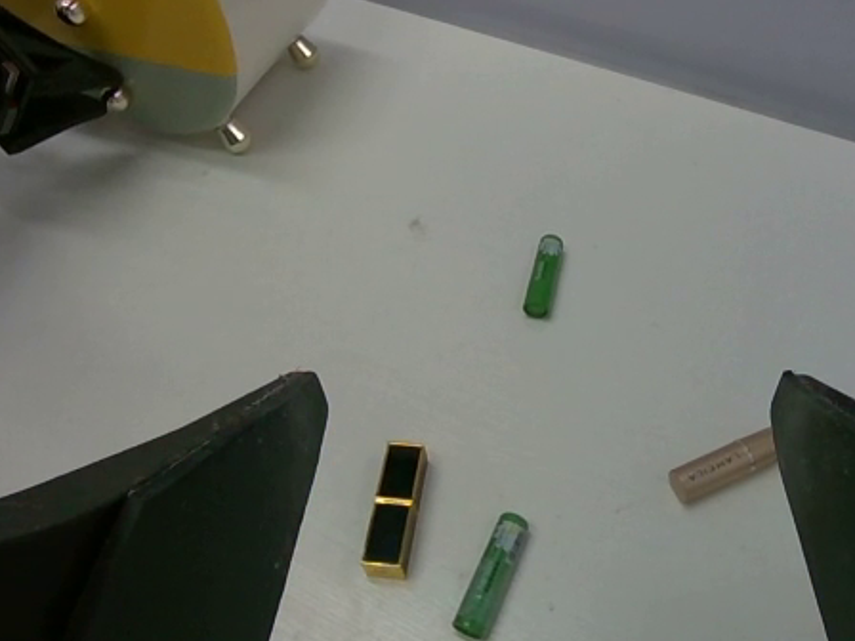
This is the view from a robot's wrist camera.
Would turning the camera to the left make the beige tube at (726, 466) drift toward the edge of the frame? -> Yes.
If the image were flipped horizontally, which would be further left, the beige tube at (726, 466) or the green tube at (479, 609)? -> The beige tube.
